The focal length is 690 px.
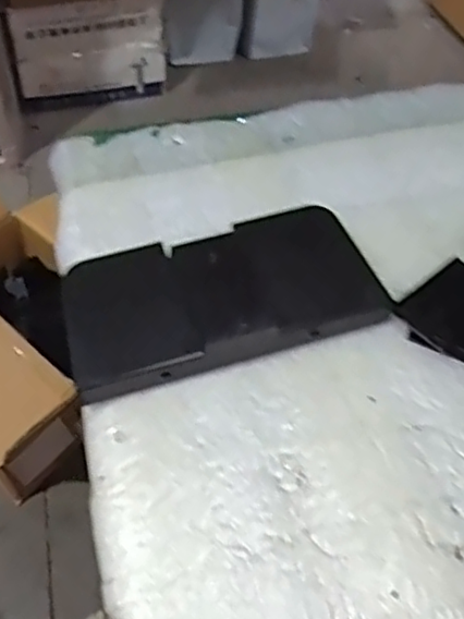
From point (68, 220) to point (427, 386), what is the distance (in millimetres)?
223

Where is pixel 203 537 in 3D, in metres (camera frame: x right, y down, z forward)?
(-0.014, 0.099, 0.317)

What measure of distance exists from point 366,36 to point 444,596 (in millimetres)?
1699

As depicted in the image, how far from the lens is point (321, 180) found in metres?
0.43

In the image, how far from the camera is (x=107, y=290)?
35.7 centimetres

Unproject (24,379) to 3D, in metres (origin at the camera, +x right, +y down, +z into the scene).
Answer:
(-0.329, 0.111, 1.079)

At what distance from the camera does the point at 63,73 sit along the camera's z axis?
4.873 feet

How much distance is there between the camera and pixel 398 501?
0.34 metres

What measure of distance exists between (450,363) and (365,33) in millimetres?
1601

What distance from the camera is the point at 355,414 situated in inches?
13.97

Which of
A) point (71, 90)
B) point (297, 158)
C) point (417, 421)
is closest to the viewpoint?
point (417, 421)

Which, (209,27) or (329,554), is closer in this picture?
(329,554)

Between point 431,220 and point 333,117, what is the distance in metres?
0.10

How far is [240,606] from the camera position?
1.006 feet

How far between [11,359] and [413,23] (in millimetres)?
1317

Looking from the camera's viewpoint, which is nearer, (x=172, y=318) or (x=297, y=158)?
(x=172, y=318)

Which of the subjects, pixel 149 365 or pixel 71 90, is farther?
pixel 71 90

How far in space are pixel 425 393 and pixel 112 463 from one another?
0.520 ft

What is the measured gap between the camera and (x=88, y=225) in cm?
40.9

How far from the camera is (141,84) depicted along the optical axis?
1567mm

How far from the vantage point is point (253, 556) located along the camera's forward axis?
1.041 feet

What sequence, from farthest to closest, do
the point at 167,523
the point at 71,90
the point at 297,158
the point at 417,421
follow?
the point at 71,90 → the point at 297,158 → the point at 417,421 → the point at 167,523

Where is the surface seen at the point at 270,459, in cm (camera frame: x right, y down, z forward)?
(1.7, 6.9, 34.0)
